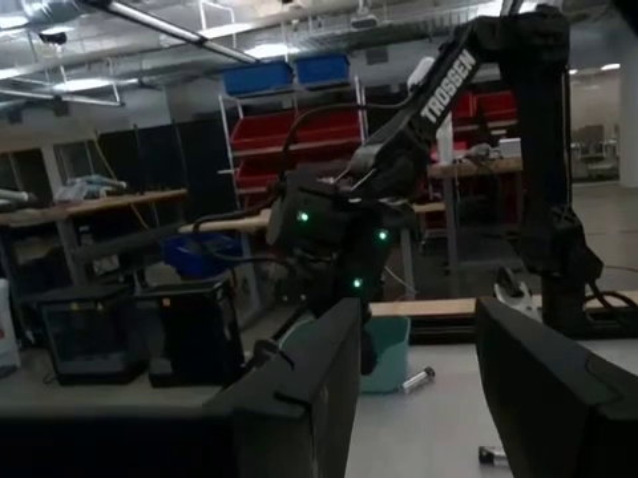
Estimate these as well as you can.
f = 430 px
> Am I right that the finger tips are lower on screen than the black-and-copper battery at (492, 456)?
No.
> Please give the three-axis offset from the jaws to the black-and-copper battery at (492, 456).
It needs 3.5 inches right, 9.5 inches down and 7.3 inches forward.
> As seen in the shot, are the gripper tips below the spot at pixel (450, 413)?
No.
